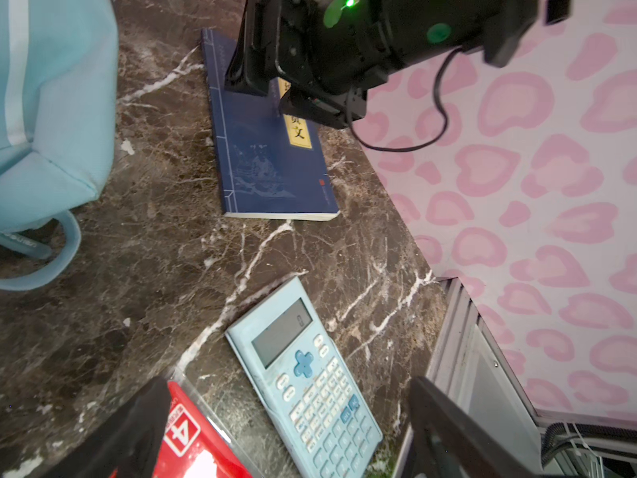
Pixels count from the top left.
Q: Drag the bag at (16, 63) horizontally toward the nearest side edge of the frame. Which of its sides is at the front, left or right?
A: left
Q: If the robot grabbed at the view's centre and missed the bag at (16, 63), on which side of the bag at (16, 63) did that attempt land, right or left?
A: right
